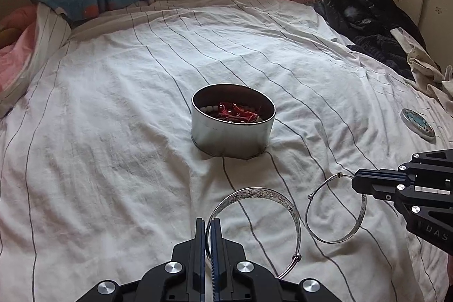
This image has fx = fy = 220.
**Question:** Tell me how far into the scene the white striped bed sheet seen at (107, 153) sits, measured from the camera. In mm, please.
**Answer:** Approx. 218 mm.

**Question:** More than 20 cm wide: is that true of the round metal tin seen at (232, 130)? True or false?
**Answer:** False.

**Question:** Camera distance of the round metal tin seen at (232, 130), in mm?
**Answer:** Approx. 207 mm.

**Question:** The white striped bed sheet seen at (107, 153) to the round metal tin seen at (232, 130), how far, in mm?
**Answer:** Approx. 135 mm.

